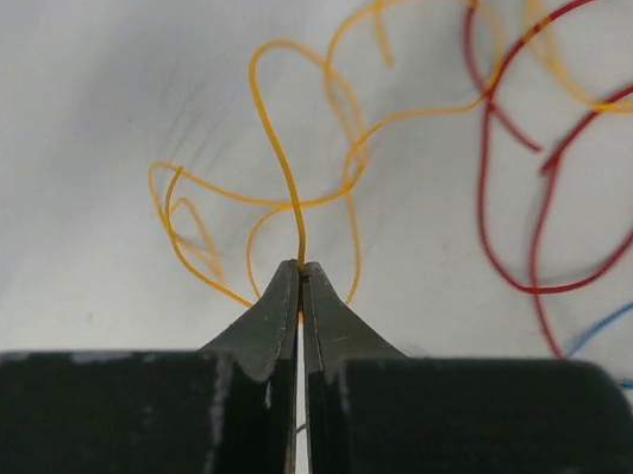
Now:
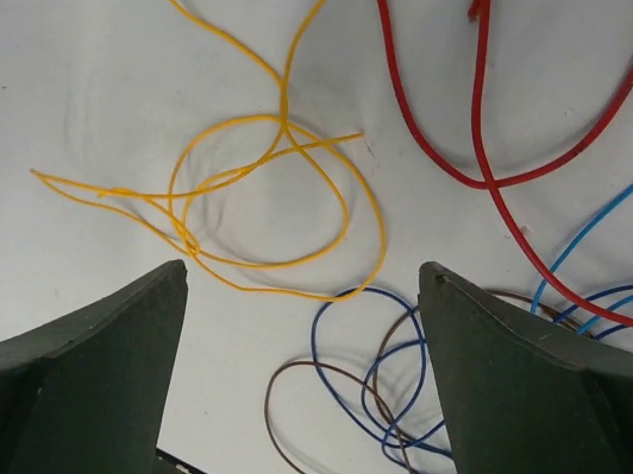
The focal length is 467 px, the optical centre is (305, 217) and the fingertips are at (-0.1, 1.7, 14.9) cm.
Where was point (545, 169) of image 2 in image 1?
[570, 287]
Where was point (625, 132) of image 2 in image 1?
[623, 273]
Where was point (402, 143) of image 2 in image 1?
[471, 248]
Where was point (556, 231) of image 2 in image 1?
[569, 332]
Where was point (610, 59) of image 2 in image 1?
[621, 223]
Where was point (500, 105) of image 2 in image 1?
[548, 237]
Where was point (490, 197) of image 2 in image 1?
[532, 300]
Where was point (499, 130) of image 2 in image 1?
[544, 253]
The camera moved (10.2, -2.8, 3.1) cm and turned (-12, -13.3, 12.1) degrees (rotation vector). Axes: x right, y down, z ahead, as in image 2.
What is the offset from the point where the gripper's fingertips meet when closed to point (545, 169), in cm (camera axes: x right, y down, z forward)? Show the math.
Match in image 1: (570, 287)
Lens distortion: small
With the camera's turn undone = (570, 287) rotated by (12, 13.3, -12.1) degrees = (739, 112)
Disparity in x = 739 - 545 = 194 px
Pixels from centre = 739 - 305 = 434 px
Depth = (focal length × move right - pixels from centre × move ahead) / disparity = (467 × 10.2 - 434 × 3.1) / 194 = (4763.4 - 1345.4) / 194 = 3418 / 194 = 17.6 cm
Right of the camera ≈ 9.2 cm
Down from the camera ≈ -1.9 cm
Offset = (right, down, depth) - fingertips = (9.2, -1.9, 17.6) - (-0.1, 1.7, 14.9) = (9.3, -3.6, 2.7) cm
Between the fingers? no
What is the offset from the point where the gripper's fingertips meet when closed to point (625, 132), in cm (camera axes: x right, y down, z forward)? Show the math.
Match in image 1: (623, 273)
Lens distortion: small
With the camera's turn undone = (623, 273) rotated by (12, 13.3, -12.1) degrees = (816, 79)
Disparity in x = 816 - 625 = 191 px
Pixels from centre = 816 - 305 = 511 px
Depth = (focal length × move right - pixels from centre × move ahead) / disparity = (467 × 10.2 - 511 × 3.1) / 191 = (4763.4 - 1584.1) / 191 = 3179.3 / 191 = 16.6 cm
Right of the camera ≈ 11.6 cm
Down from the camera ≈ -3.1 cm
Offset = (right, down, depth) - fingertips = (11.6, -3.1, 16.6) - (-0.1, 1.7, 14.9) = (11.7, -4.8, 1.7) cm
Between the fingers? no
